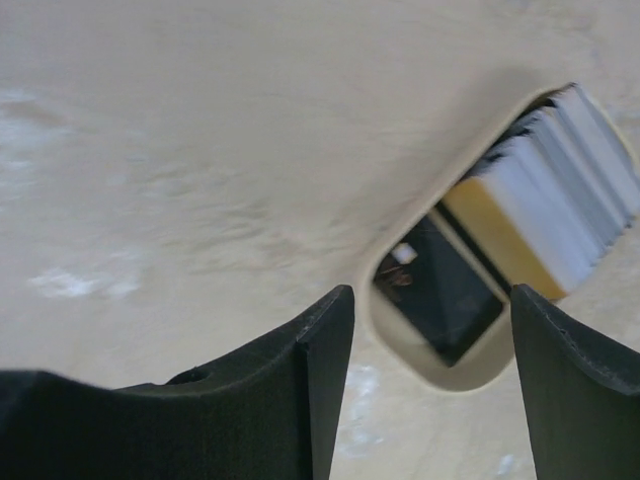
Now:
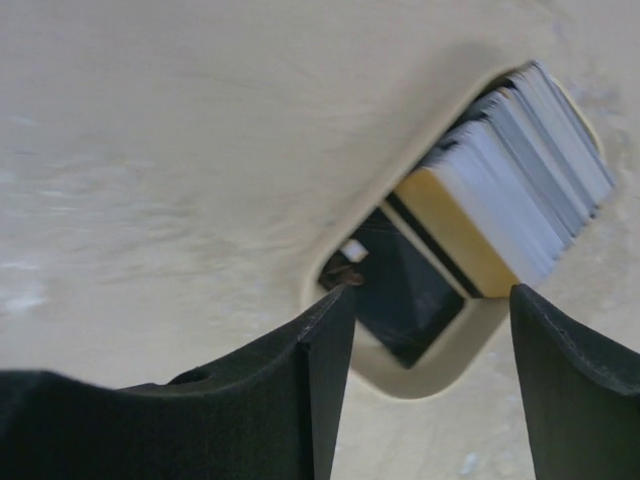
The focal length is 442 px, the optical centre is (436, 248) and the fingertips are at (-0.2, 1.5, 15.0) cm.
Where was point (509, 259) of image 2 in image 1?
[549, 265]
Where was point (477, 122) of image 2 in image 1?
[520, 136]
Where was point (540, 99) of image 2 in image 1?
[579, 117]
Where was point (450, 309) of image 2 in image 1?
[490, 312]
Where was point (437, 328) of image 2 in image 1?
[478, 330]
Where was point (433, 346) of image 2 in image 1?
[474, 347]
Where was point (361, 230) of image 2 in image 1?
[410, 235]
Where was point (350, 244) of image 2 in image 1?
[401, 247]
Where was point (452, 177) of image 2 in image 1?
[497, 186]
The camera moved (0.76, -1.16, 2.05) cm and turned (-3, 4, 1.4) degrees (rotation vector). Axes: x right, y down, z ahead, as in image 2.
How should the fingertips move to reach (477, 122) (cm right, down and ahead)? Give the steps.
In image 1: (520, 136)
Lens distortion: small
Corrected for the turn = (520, 136) rotated by (3, -4, -1.4) degrees = (486, 111)
Disparity in y = 111 − 122 = -11 px
Pixels from centre = 111 − 248 = -137 px
Depth = (focal length × move down − pixels from centre × move ahead) ÷ disparity = (442 × (-1.16) − (-137) × 2.05) ÷ (-11) = (-512.72 − (-280.85)) ÷ (-11) = -231.87 ÷ (-11) = 21.1 cm
Right of the camera = (x − centre x) × depth ÷ focal length = (477 − 436) × 21.1 ÷ 442 = 2.0 cm
Down from the camera = (y − centre y) × depth ÷ focal length = (122 − 248) × 21.1 ÷ 442 = -6.0 cm
Offset = (right, down, depth) − fingertips = (2.0, -6.0, 21.1) − (-0.2, 1.5, 15.0) = (2.2, -7.5, 6.1) cm
Would closing now pinch that exact spot? no
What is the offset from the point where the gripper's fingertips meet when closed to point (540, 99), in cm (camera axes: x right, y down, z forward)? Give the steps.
In image 1: (579, 117)
Lens distortion: small
Corrected for the turn = (579, 117) rotated by (3, -4, -1.4) degrees = (544, 91)
Disparity in y = 91 − 99 = -8 px, too small to triangulate
Depth by eye ≈ 22.8 cm
Right of the camera = (x − centre x) × depth ÷ focal length = (540 − 436) × 22.8 ÷ 442 = 5.4 cm
Down from the camera = (y − centre y) × depth ÷ focal length = (99 − 248) × 22.8 ÷ 442 = -7.7 cm
Offset = (right, down, depth) − fingertips = (5.4, -7.7, 22.8) − (-0.2, 1.5, 15.0) = (5.6, -9.2, 7.8) cm
Would closing now pinch that exact spot? no
